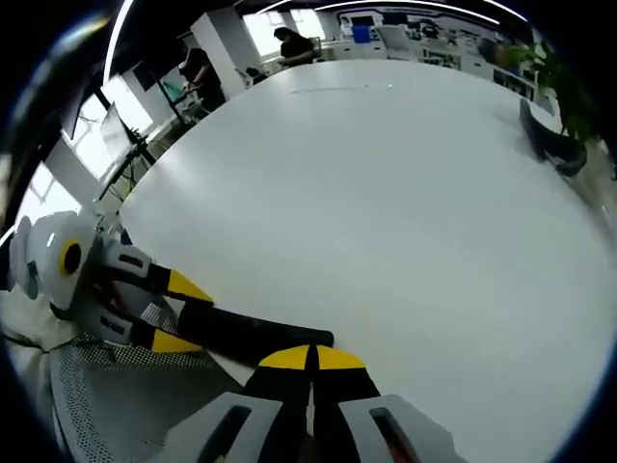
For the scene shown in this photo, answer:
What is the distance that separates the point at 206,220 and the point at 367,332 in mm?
238

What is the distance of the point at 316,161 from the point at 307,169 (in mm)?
18

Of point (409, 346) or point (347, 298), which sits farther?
point (347, 298)

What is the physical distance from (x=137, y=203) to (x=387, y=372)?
670 millimetres

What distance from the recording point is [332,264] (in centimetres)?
16.8

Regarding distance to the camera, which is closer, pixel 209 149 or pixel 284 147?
pixel 284 147

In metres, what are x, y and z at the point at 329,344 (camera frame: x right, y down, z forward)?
(0.013, 0.067, 0.129)

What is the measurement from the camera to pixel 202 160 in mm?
374

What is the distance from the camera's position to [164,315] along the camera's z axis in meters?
0.175

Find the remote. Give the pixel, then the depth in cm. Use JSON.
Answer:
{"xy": [255, 335], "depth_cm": 14.3}

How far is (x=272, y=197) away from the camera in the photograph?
9.15 inches

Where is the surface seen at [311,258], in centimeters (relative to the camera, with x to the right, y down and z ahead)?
(0.2, 0.9, 17.6)

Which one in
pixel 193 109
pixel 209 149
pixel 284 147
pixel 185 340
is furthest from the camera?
pixel 193 109

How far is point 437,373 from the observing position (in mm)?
101

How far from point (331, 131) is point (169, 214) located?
1.024ft

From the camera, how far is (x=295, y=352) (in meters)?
0.091

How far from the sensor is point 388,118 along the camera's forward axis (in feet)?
0.874

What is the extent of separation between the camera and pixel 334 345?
134 millimetres
